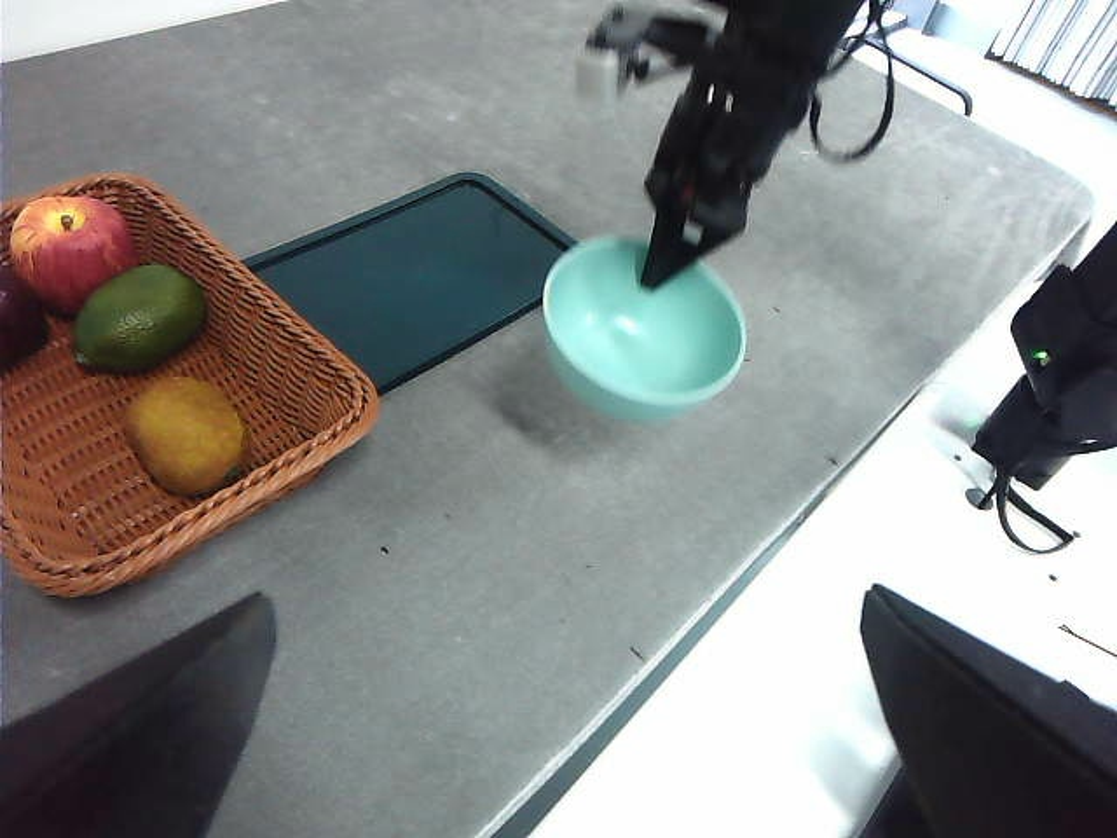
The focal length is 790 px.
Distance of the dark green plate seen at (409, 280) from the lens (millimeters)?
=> 618 millimeters
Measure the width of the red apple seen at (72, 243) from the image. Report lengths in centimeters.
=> 6.7 centimeters
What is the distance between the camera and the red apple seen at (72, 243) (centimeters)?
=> 48.1 centimeters
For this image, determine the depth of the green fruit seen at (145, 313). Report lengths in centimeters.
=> 47.9 centimeters
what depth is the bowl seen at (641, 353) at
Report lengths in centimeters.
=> 53.9 centimeters
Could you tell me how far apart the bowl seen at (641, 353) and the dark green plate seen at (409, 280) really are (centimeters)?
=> 20.2 centimeters
